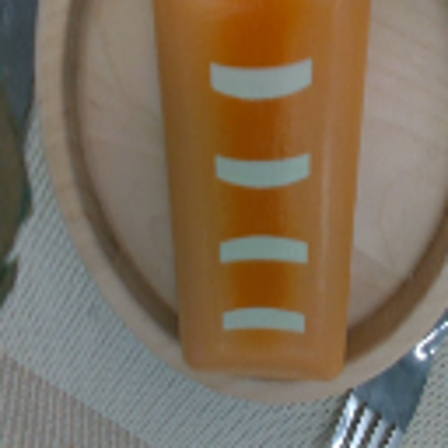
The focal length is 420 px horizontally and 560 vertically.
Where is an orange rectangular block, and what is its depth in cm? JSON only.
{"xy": [260, 99], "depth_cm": 10.1}
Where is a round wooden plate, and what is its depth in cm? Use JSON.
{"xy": [99, 82], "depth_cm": 13.0}
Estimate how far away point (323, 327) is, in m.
0.122
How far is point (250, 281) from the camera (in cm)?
11.5
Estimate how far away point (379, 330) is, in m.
0.132
